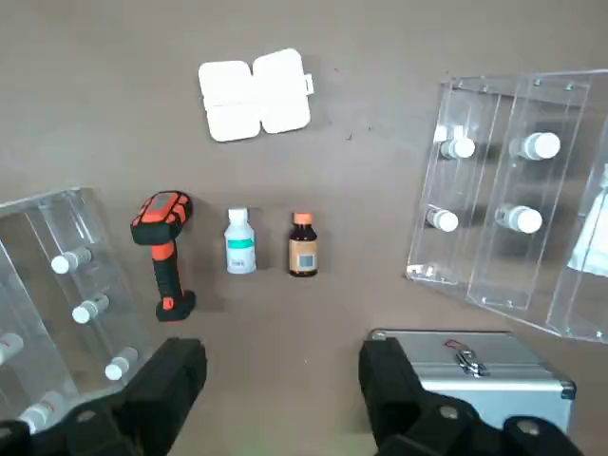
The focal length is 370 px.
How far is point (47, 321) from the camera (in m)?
0.63
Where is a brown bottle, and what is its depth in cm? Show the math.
Location: (302, 237)
Edges: (302, 213), (303, 276)
Apparent size = √((303 - 302)² + (276 - 213)²) = 63 px
Real size ≈ 9.8 cm
Distance = focal length · real size / apparent size = 370 · 9.8 / 63 = 57.6 cm
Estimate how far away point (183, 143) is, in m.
0.57
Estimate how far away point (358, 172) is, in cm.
57.5
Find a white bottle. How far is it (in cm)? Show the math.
Location: (239, 235)
Edges: (237, 208), (241, 272)
Apparent size = √((241 - 237)² + (272 - 208)²) = 64 px
Real size ≈ 9.9 cm
Distance = focal length · real size / apparent size = 370 · 9.9 / 64 = 57.2 cm
